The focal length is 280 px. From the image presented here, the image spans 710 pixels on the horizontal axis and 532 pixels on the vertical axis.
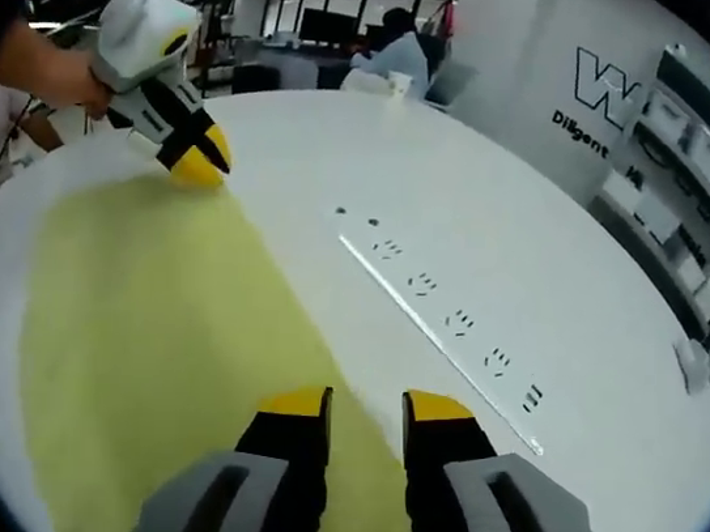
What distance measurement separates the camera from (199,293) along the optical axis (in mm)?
156

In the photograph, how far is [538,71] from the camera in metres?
1.402

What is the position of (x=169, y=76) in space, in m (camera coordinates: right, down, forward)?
(-0.163, -0.165, 0.157)

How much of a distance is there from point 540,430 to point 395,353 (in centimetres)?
12.6

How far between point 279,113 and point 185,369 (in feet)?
1.460

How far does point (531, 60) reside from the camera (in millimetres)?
1387

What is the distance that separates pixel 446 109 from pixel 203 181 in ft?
5.791

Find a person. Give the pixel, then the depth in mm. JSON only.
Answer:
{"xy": [402, 54], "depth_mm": 1366}

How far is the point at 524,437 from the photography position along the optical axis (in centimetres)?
13.4

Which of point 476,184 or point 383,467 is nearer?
point 383,467

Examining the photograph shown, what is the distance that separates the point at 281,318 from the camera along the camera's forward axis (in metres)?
0.162

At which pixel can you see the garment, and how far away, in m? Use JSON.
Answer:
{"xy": [147, 328], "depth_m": 0.130}

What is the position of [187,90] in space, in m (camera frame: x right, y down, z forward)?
(-0.153, -0.158, 0.179)

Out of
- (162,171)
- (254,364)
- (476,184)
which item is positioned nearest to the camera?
(254,364)

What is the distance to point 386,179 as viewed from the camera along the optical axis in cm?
31.5

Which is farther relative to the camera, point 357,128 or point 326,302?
point 357,128

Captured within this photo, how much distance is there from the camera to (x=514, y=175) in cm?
46.8

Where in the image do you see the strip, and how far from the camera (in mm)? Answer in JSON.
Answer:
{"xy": [447, 315], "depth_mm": 194}

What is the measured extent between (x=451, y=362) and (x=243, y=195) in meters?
0.226

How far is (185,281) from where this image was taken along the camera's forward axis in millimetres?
159
